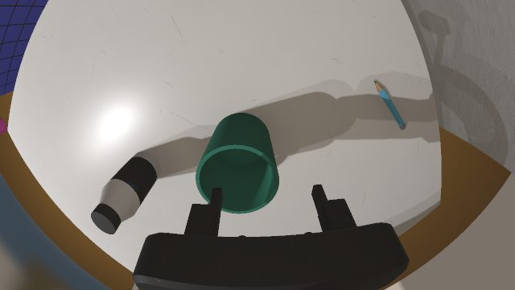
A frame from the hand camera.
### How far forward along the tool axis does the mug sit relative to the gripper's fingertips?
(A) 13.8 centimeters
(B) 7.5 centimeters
B

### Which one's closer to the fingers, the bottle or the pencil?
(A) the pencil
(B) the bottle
B

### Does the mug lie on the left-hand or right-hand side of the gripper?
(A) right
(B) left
B

